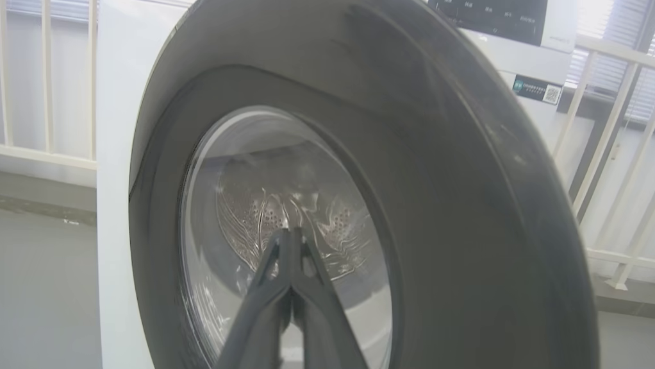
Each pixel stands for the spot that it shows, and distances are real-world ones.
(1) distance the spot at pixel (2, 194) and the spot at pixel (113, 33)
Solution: 47.3 inches
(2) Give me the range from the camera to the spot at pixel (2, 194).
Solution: 41.8 inches
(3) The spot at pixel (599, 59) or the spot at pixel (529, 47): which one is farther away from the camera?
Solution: The spot at pixel (599, 59)
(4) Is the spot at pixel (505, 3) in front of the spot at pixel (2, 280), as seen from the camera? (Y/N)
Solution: Y
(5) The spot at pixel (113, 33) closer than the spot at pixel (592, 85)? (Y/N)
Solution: Y
